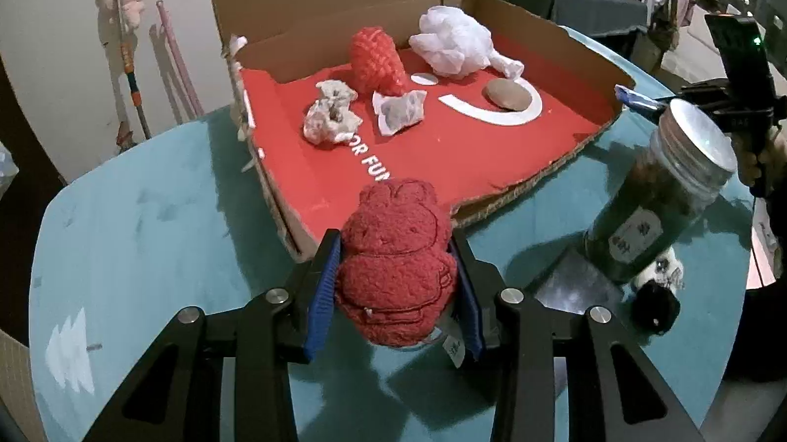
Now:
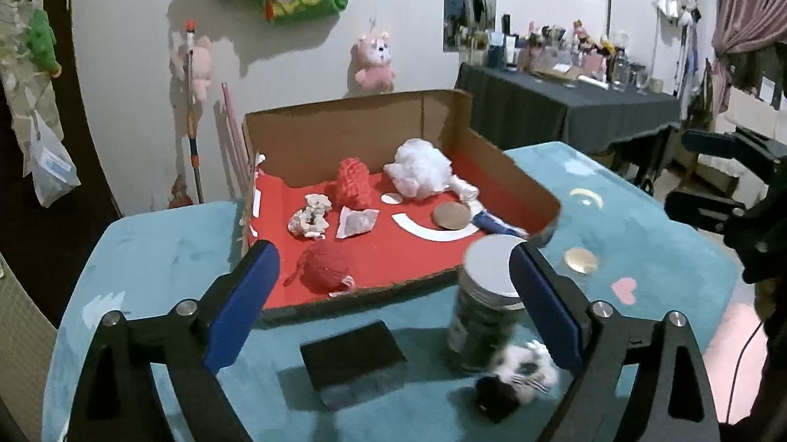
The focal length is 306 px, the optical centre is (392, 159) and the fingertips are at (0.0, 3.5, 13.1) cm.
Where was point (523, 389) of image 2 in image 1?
[672, 289]
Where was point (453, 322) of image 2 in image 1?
[635, 220]
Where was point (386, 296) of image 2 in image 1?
[501, 205]
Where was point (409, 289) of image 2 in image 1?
[525, 189]
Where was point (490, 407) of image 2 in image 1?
[659, 319]
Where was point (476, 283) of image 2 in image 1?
[696, 151]
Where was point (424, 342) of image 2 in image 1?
[554, 260]
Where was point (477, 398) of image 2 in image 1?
[632, 314]
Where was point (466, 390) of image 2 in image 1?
[624, 308]
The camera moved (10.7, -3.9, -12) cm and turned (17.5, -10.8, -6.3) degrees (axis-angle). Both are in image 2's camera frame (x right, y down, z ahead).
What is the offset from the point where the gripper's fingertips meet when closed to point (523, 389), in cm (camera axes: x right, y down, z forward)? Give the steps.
Match in image 1: (672, 289)
Lens distortion: too large to triangulate
Depth by eye ≈ 18.5 cm
Right of the camera ≈ 11.1 cm
Down from the camera ≈ 19.4 cm
From the fingertips = (right, down, depth) - fingertips = (11.1, 19.4, 18.5) - (0.0, 3.5, 13.1) = (11.1, 15.9, 5.4) cm
Between the fingers? no
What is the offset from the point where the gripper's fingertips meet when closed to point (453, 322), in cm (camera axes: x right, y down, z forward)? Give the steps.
Match in image 1: (635, 220)
Lens distortion: too large to triangulate
Depth by eye ≈ 20.3 cm
Right of the camera ≈ 4.6 cm
Down from the camera ≈ 12.3 cm
From the fingertips = (right, down, depth) - fingertips = (4.6, 12.3, 20.3) - (0.0, 3.5, 13.1) = (4.6, 8.8, 7.2) cm
Between the fingers? no
